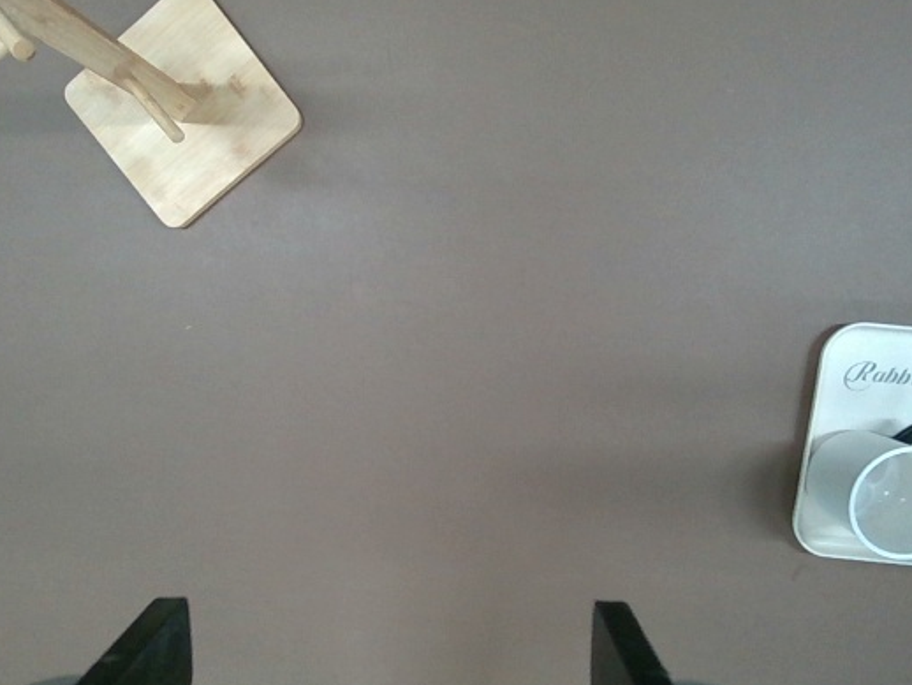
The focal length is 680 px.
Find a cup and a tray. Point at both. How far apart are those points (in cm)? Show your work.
Cup: at (898, 492), depth ≈ 61.4 cm
Tray: at (888, 377), depth ≈ 61.8 cm
Difference in the image plane ≈ 10.4 cm
Depth difference = 61.8 - 61.4 = 0.4 cm
Total distance = √(difference in the image plane² + depth difference²) = √(10.4² + 0.4²) = 10.4 cm
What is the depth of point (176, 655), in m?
0.14
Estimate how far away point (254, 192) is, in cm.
62.6
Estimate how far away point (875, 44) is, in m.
0.58
